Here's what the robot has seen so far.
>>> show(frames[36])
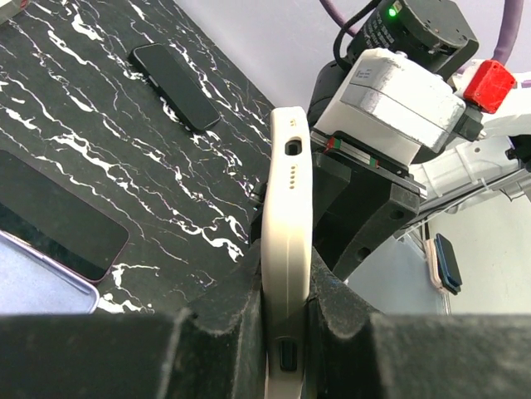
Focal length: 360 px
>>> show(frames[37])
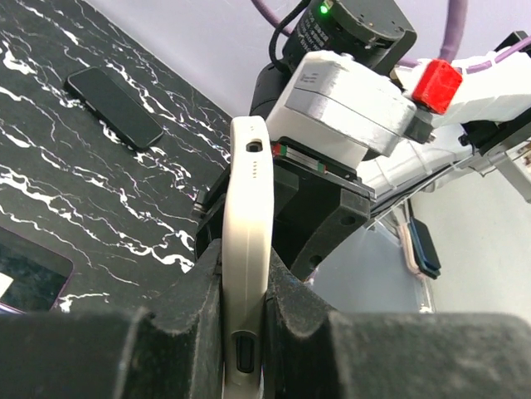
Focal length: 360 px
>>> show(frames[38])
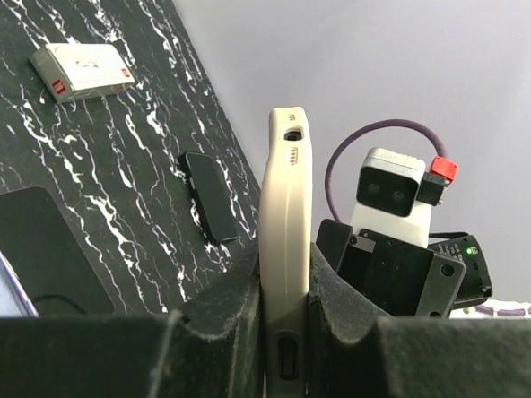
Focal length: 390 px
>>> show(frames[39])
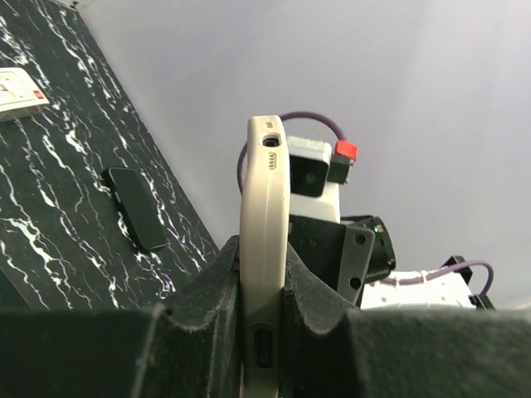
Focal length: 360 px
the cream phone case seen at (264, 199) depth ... 10 cm.
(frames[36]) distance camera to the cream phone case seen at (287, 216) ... 9 cm.
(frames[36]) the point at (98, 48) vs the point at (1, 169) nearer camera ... The point at (1, 169).
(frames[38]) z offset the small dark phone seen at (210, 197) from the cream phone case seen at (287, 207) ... 52 cm.
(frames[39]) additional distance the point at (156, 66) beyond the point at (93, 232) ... 28 cm.
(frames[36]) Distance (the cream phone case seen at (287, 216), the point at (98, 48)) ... 51 cm.
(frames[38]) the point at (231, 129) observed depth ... 80 cm.
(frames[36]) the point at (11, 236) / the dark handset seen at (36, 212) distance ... 3 cm.
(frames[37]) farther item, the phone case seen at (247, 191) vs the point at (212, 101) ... The point at (212, 101).
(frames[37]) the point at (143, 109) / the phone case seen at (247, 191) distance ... 54 cm.
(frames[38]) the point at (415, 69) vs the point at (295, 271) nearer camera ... The point at (295, 271).
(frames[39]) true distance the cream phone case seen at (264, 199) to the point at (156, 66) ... 77 cm.
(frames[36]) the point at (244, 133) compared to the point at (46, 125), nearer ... The point at (46, 125).
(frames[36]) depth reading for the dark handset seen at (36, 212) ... 35 cm.
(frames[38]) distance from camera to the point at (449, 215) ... 71 cm.
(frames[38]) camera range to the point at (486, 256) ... 70 cm.
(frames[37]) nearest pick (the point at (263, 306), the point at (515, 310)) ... The point at (263, 306).
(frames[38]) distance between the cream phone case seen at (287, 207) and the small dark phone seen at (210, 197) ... 53 cm.
